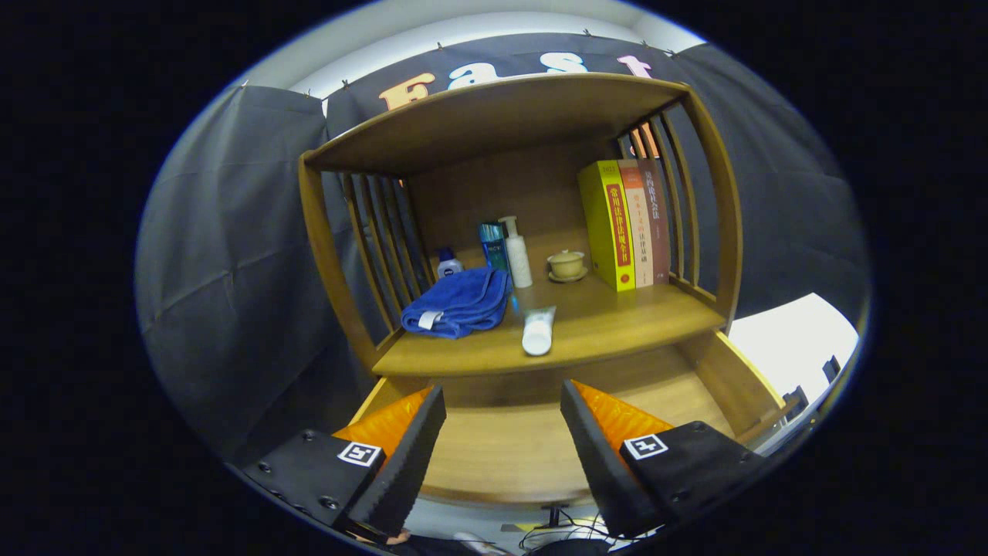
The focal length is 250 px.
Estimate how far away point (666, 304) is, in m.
0.339
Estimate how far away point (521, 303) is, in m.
0.480
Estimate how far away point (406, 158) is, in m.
0.420
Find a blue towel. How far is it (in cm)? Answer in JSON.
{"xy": [468, 294], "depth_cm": 41.5}
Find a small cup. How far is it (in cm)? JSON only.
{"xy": [564, 261], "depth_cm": 50.3}
